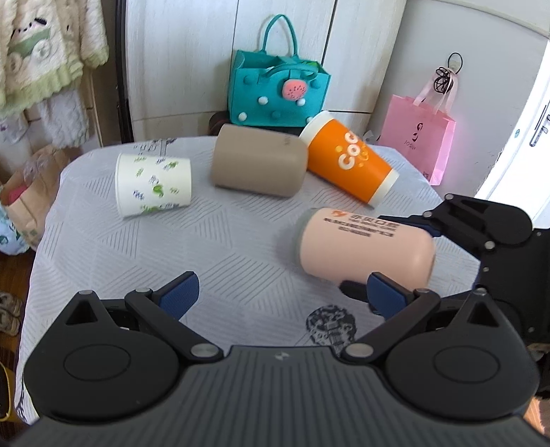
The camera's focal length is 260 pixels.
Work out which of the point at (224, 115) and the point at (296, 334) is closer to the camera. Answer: point at (296, 334)
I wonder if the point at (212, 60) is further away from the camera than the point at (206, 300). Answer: yes
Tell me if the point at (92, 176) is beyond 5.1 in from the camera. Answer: yes
